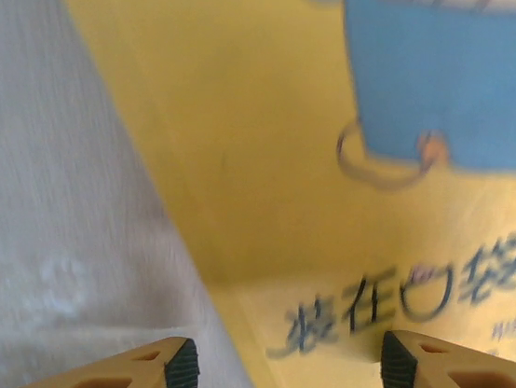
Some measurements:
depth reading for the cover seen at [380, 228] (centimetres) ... 8.0
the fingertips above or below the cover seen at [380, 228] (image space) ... below
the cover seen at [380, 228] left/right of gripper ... right
